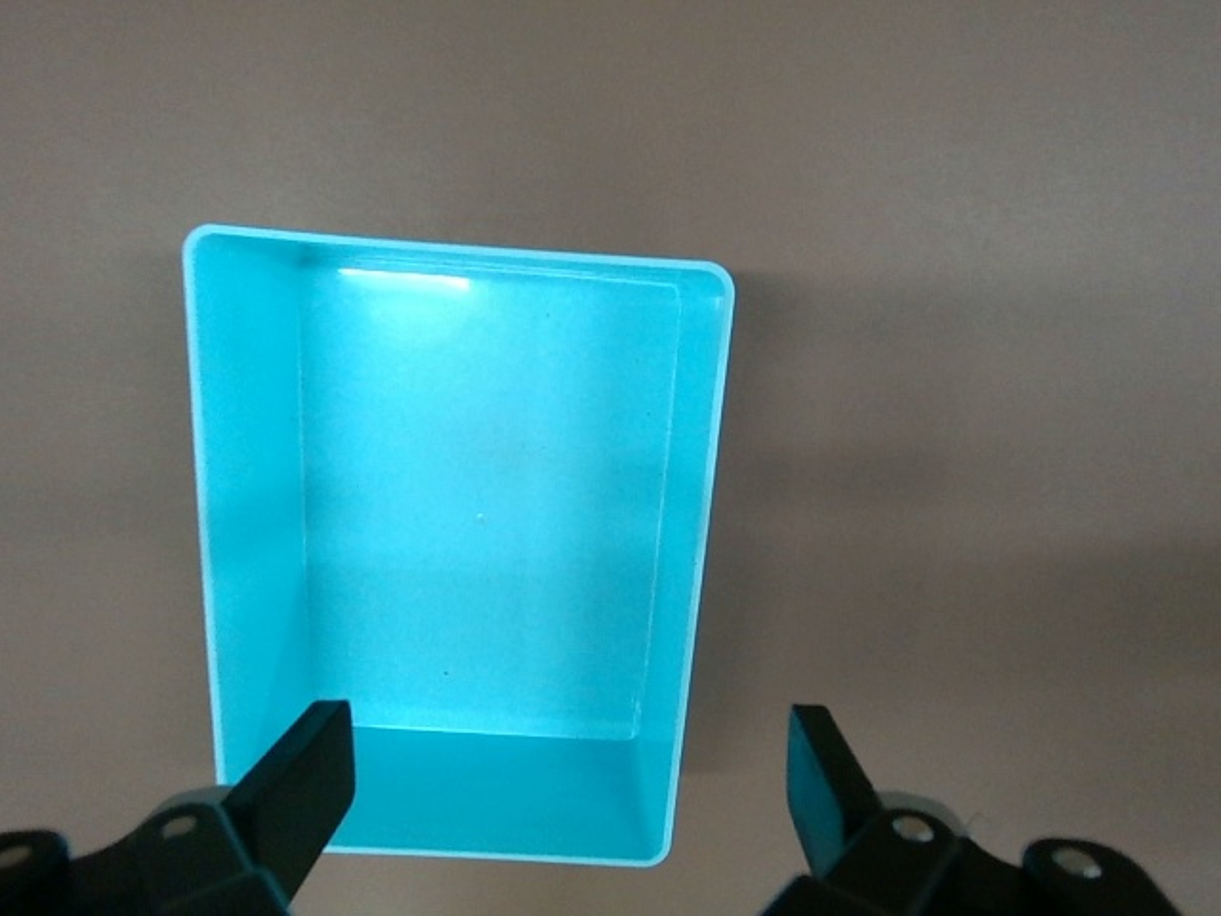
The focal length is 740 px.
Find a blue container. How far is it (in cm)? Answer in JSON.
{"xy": [455, 443], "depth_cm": 44.2}
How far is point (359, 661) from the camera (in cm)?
47.6
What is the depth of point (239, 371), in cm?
36.4
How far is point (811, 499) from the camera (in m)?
0.460
